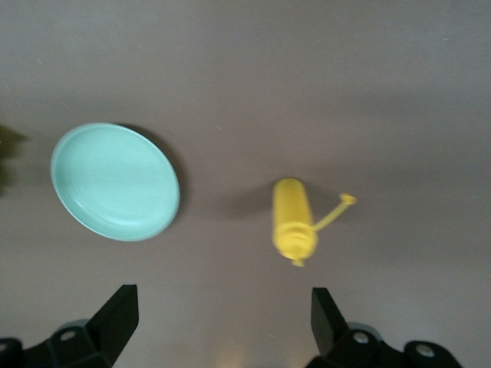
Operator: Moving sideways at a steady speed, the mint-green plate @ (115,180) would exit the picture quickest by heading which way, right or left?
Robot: left
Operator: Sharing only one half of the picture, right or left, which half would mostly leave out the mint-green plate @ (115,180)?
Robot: right
